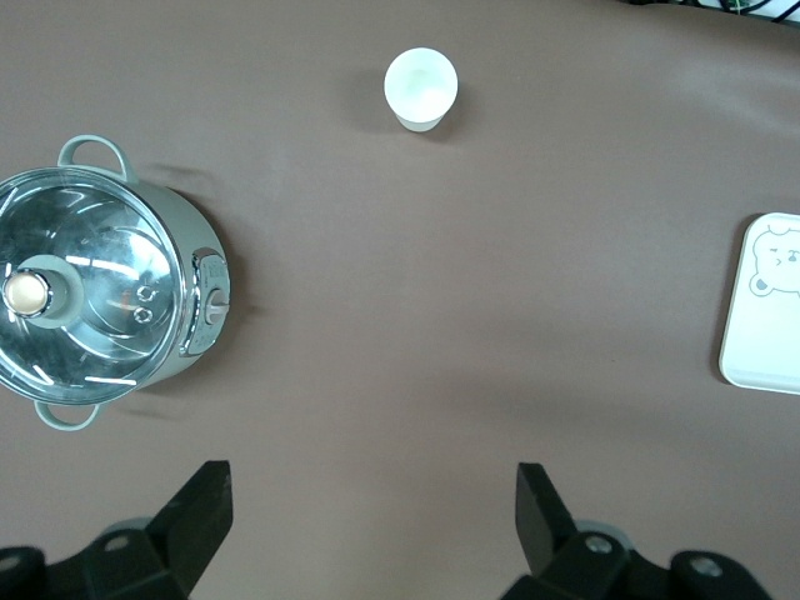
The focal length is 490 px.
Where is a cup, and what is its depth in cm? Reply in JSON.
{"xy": [420, 84], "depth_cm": 54.0}
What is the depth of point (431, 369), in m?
0.625
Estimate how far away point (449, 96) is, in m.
0.515
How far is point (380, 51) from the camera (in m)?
0.587
